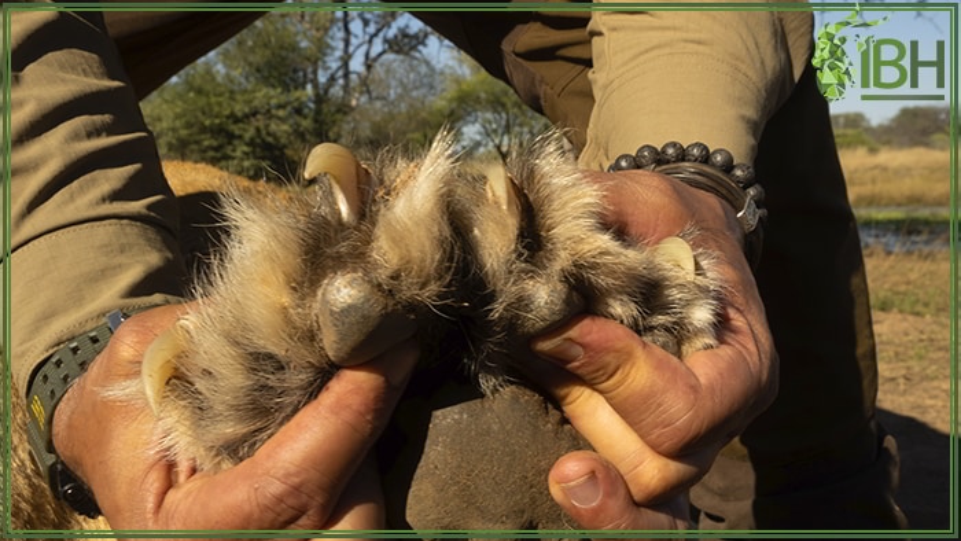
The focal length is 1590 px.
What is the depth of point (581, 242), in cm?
43.4
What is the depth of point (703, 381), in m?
0.456
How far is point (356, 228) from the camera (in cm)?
41.3
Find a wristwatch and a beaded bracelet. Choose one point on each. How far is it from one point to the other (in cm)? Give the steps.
Wristwatch: at (48, 401), depth ~ 52.0 cm
Beaded bracelet: at (709, 180), depth ~ 59.4 cm
Difference across the image ~ 24.0 cm
Depth difference = 59.4 - 52.0 = 7.4 cm
Distance = sqrt(difference across the image**2 + depth difference**2) = sqrt(24.0**2 + 7.4**2) = 25.1 cm
